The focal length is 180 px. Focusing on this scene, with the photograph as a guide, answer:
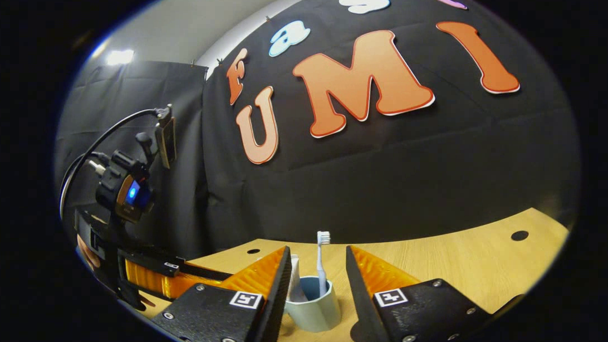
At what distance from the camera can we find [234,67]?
0.79 metres

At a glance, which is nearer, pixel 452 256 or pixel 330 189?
pixel 452 256

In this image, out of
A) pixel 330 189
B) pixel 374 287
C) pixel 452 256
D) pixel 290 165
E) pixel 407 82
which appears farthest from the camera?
pixel 290 165

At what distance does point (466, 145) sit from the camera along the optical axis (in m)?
0.28

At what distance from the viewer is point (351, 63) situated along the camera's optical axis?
1.325 feet

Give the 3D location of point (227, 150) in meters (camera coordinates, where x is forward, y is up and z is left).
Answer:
(0.905, 0.128, 0.416)

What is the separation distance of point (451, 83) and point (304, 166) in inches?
20.36

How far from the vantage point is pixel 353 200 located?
0.49 metres

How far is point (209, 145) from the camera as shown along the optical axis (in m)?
0.97

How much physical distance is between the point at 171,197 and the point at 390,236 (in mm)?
1084

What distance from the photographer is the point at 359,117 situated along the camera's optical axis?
43.4 centimetres

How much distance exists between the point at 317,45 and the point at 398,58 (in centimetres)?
28.8

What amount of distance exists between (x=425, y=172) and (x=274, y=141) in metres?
0.51

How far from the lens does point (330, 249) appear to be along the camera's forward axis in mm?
519

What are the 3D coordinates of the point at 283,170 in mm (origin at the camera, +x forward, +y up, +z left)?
(650, 3, 74)

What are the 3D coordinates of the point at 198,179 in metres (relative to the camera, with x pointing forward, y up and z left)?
(0.967, -0.055, 0.651)

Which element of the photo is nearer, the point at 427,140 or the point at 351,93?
the point at 427,140

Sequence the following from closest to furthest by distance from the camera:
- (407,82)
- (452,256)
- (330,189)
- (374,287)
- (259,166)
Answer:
(374,287), (452,256), (407,82), (330,189), (259,166)

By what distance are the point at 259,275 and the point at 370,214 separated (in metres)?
0.43

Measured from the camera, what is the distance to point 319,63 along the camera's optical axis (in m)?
0.47

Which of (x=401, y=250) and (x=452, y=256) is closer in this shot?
(x=452, y=256)

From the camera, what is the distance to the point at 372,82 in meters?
0.39

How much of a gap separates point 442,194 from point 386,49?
1.471ft
